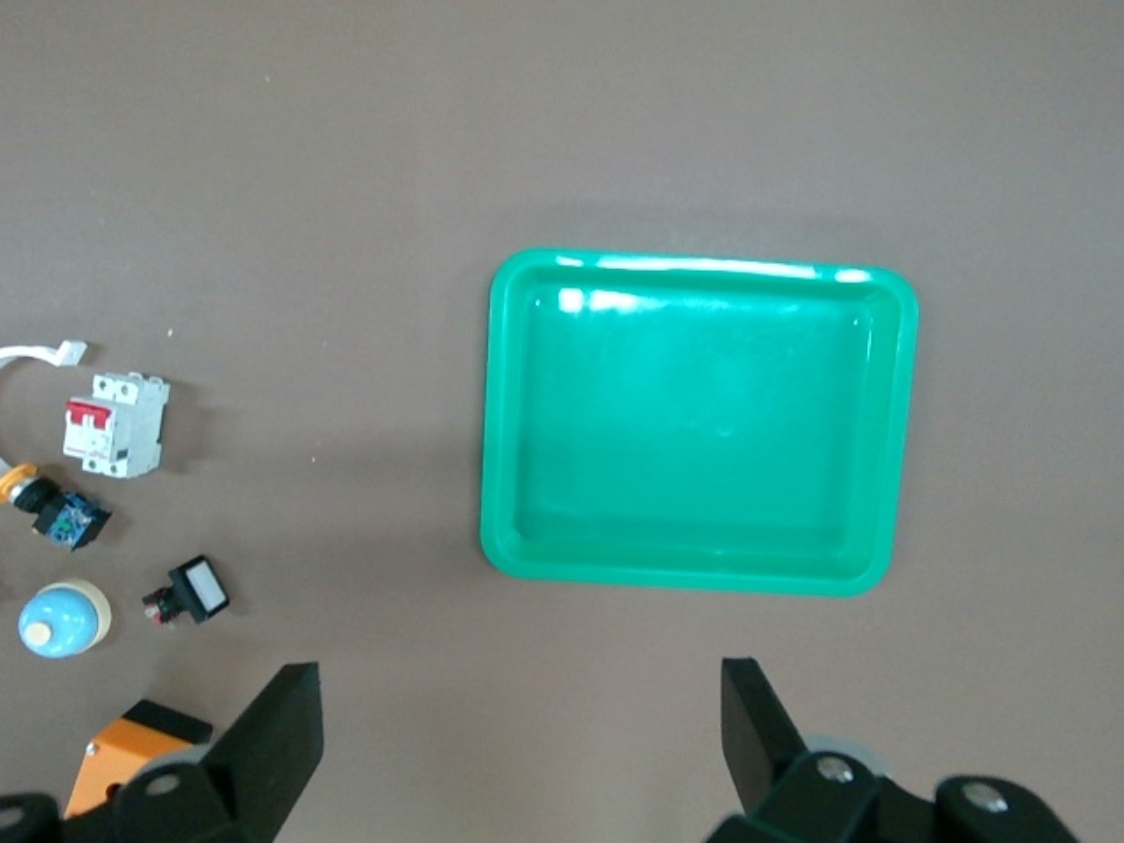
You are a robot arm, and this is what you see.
Question: Tell me the width of the green tray in the real world.
Answer: 0.335 meters

Question: What depth would a depth sensor at the camera report for the green tray?
Answer: 0.561 meters

